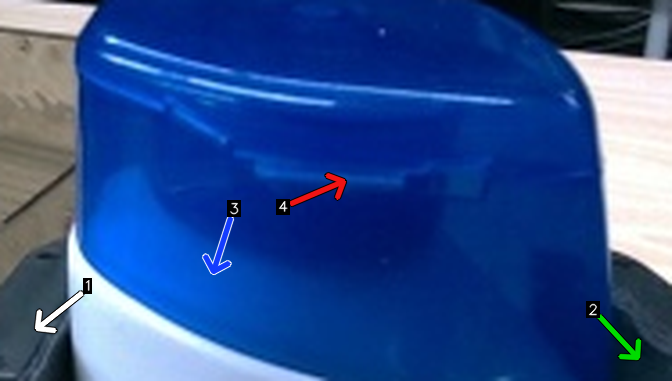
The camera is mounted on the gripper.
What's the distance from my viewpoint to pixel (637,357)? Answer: 7.9 centimetres
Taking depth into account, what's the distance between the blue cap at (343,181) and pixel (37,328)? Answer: 3.5 centimetres
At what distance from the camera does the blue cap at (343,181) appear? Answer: 6.3 centimetres
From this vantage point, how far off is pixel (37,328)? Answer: 7.3 centimetres
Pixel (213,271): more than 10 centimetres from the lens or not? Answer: no
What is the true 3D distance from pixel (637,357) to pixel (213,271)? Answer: 4.3 centimetres
